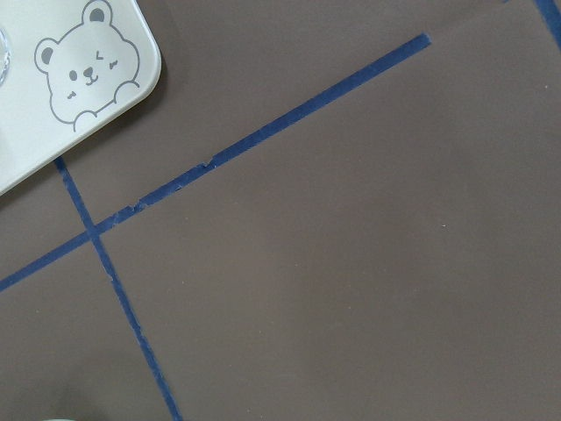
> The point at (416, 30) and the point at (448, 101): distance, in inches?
2.2
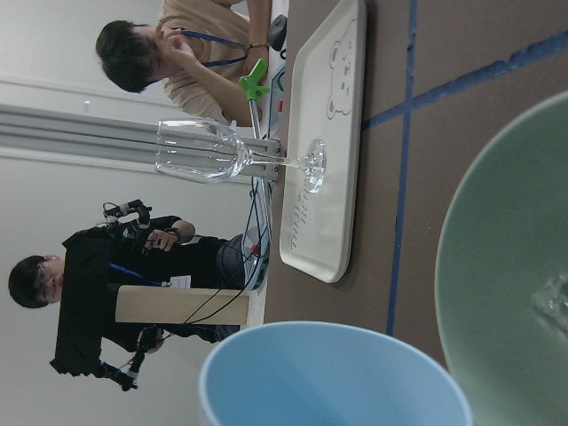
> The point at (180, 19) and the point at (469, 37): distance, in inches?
54.4
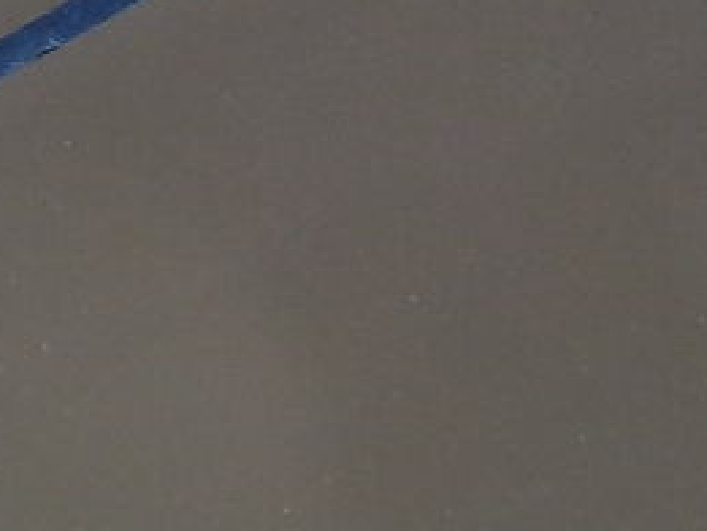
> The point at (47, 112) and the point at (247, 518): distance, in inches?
4.8
